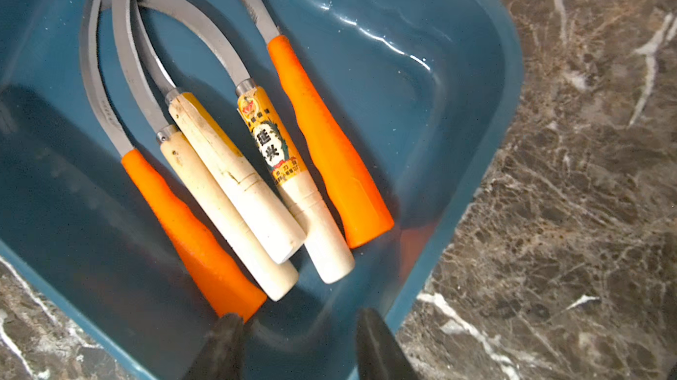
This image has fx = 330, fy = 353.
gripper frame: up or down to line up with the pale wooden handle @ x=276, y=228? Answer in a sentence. Shift down.
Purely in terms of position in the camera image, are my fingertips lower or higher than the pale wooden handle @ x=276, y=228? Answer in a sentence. The fingertips are lower in the camera image.
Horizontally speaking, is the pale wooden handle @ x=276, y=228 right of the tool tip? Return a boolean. false
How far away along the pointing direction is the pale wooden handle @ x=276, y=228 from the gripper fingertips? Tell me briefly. Around 3.6 inches to go.
